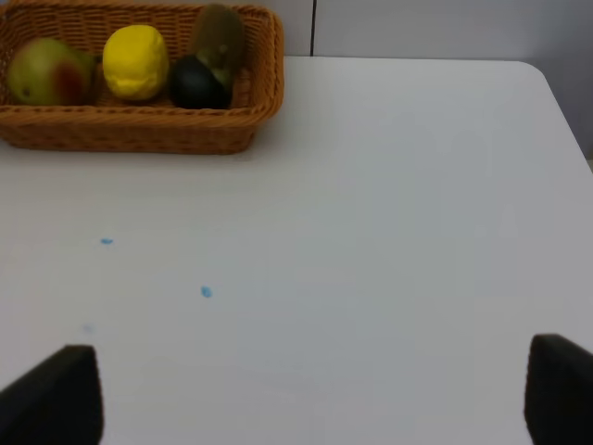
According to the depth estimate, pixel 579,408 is 9.9 centimetres from the camera.
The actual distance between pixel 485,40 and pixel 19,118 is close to 50.1 centimetres.
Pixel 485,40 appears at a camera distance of 65.3 centimetres.
